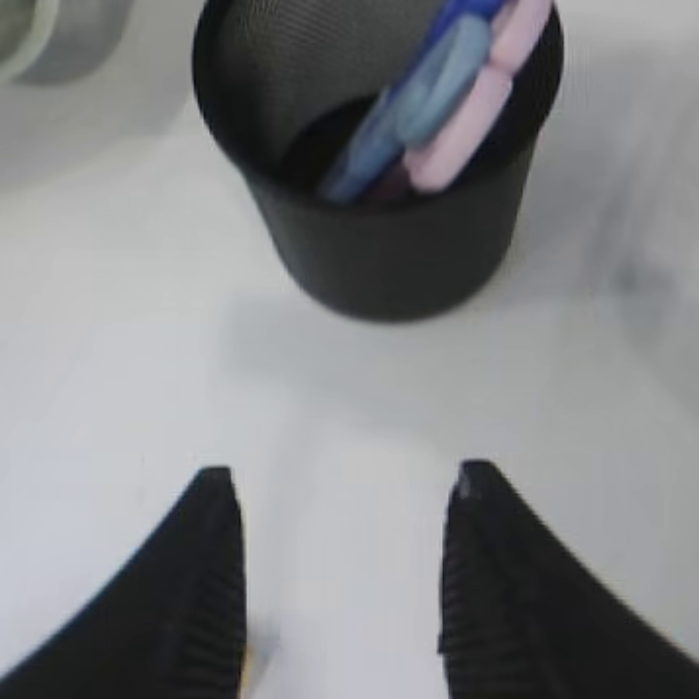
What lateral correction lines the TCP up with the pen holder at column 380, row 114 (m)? Right 0.014 m
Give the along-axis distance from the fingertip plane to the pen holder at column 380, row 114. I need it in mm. 141 mm
